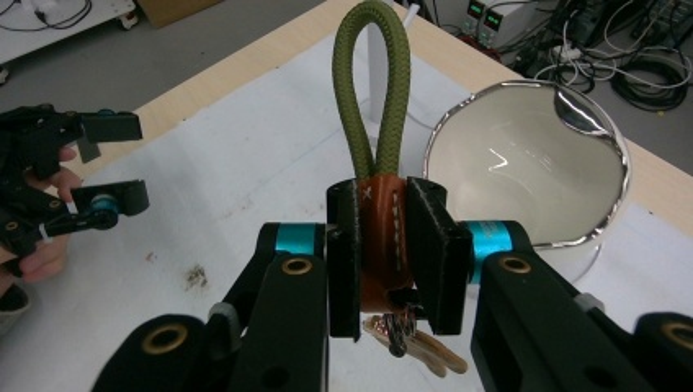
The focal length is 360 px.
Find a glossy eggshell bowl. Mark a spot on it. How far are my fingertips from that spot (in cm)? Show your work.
Where the fingertips would meet: at (374, 216), depth ≈ 11.2 cm
Glossy eggshell bowl: at (528, 160), depth ≈ 29.2 cm
Forward = object depth − fingertip depth = 29.2 − 11.2 = 18.0 cm
Right of the fingertips ≈ 14.1 cm
Down from the fingertips ≈ -3.5 cm
Straight-line distance = √(forward² + right² + down²) = √(18.0² + 14.1² + (-3.5)²) = 23.1 cm
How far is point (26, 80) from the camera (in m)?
1.501
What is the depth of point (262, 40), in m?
0.502
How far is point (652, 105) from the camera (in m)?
1.166
